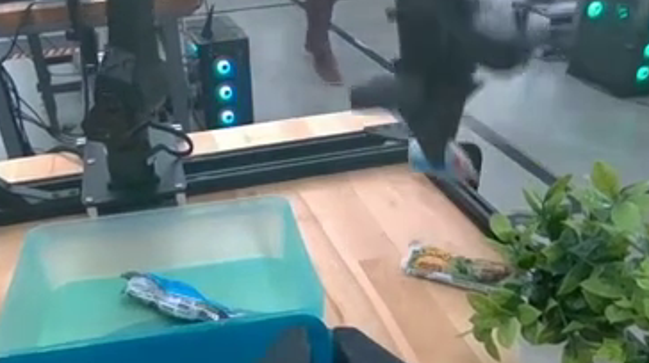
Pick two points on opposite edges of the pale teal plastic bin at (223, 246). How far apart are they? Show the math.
Physical size ≈ 25.1 cm
Edges: (8, 290), (307, 254)
Apparent size = √((307 - 8)² + (290 - 254)²) = 301 px
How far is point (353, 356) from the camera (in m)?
0.090
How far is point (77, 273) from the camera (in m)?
0.592
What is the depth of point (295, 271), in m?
0.497
